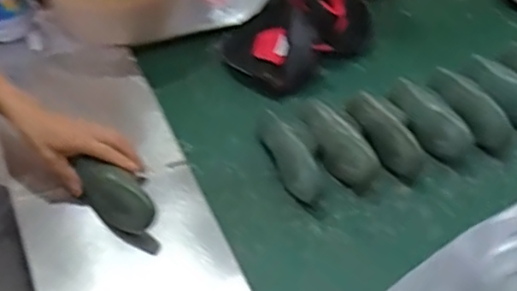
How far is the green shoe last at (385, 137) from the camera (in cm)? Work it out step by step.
Edge pixels: (354, 95), (418, 176)
Physical size ≈ 15.7 cm
Size in the image = sqrt((418 - 354)^2 + (176 - 95)^2) = 103 px
Focal length ≈ 630 px
Distance from the camera = focal length * physical size / size in the image = 630 * 15.7 / 103 = 96.0 cm
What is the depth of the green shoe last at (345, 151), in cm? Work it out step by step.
Edge pixels: (302, 103), (371, 183)
Physical size ≈ 15.7 cm
Size in the image = sqrt((371 - 302)^2 + (183 - 103)^2) = 106 px
Distance from the camera = focal length * physical size / size in the image = 630 * 15.7 / 106 = 93.3 cm
